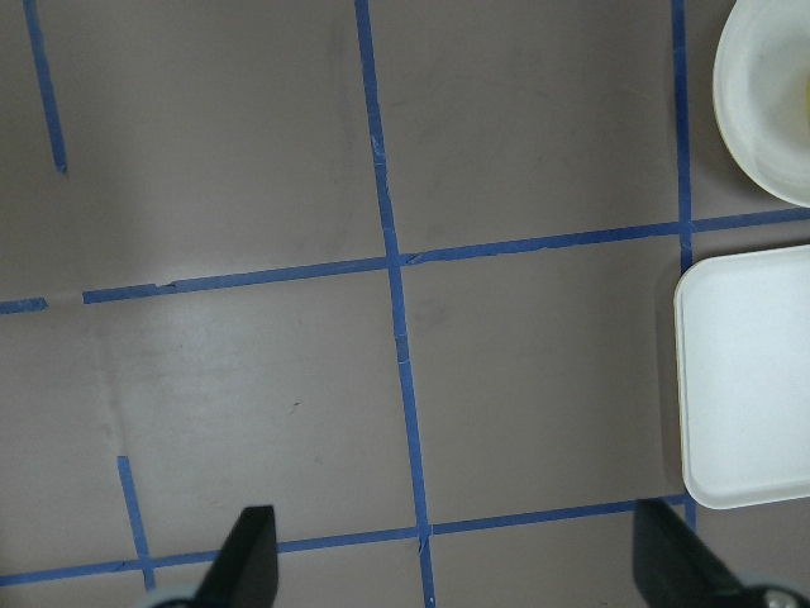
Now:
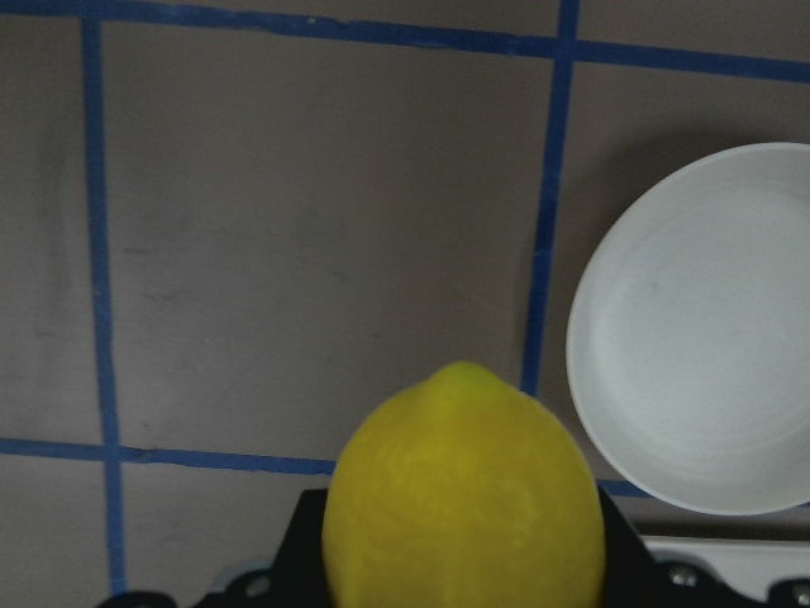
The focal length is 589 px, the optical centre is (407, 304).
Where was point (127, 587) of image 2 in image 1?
[412, 368]
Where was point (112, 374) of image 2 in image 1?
[388, 199]
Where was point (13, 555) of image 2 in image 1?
[328, 357]
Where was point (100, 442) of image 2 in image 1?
[384, 254]
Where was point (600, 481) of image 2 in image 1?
[744, 216]
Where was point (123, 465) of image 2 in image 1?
[402, 269]
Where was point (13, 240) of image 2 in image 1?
[311, 112]
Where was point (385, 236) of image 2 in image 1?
[568, 58]
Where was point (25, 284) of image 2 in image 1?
[323, 143]
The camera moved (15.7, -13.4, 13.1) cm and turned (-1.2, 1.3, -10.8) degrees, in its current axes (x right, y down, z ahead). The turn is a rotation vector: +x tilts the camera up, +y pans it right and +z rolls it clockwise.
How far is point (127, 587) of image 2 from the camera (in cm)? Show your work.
In image 1: (412, 368)
Lens distortion: small
With the camera's turn undone = (412, 368) rotated by (1.2, -1.3, 10.8) degrees = (388, 354)
Shift in x = 388 - 127 = 261 px
Pixels from centre = 388 - 407 = -19 px
Depth = (focal length · move right - pixels from centre · move ahead) / shift = (589 · 15.7 - (-19) · 13.1) / 261 = (9247.3 - (-248.9)) / 261 = 9496.2 / 261 = 36.4 cm
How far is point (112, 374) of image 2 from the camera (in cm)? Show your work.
In image 1: (388, 199)
Lens distortion: small
With the camera's turn undone = (388, 199) rotated by (1.2, -1.3, 10.8) degrees = (396, 183)
Shift in x = 396 - 112 = 284 px
Pixels from centre = 396 - 407 = -11 px
Depth = (focal length · move right - pixels from centre · move ahead) / shift = (589 · 15.7 - (-11) · 13.1) / 284 = (9247.3 - (-144.1)) / 284 = 9391.4 / 284 = 33.1 cm
